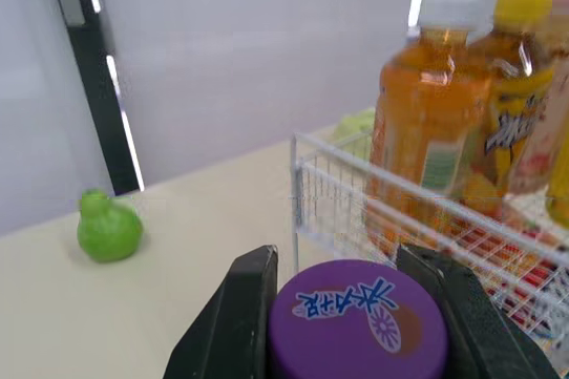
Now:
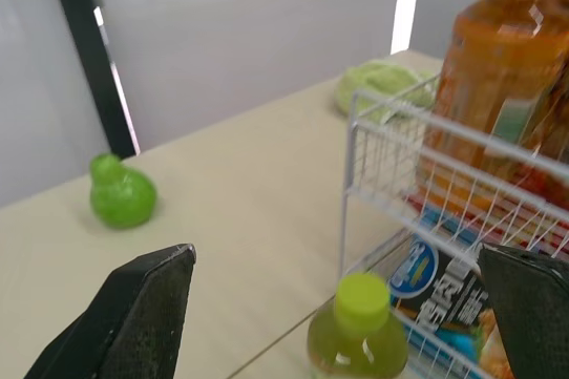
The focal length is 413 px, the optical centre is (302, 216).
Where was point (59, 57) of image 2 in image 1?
[71, 102]
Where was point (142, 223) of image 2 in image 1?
[126, 256]
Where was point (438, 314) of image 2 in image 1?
hidden
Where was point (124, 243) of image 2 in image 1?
[105, 275]
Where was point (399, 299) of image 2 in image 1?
hidden
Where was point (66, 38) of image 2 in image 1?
[79, 85]
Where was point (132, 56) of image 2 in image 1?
[140, 102]
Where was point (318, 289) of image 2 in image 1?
hidden
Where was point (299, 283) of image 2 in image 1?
hidden
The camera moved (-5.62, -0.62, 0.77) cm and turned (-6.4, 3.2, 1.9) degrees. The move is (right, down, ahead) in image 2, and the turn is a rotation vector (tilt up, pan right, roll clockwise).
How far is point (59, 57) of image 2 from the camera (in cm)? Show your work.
Match in image 1: (71, 102)
Lens distortion: small
Without the rotation = (71, 102) rotated by (6.4, -3.2, -1.9) degrees = (25, 54)
Disparity in x = 25 - 59 = -34 px
Pixels from centre = 25 - 302 = -277 px
Depth = (focal length * move right - pixels from centre * move ahead) / disparity = (413 * (-5.62) - (-277) * 0.77) / (-34) = (-2321.06 - (-213.29)) / (-34) = -2107.77 / (-34) = 62.0 cm
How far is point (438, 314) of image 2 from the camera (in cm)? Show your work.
Match in image 1: hidden, so can't triangulate
Depth by eye: about 31.7 cm
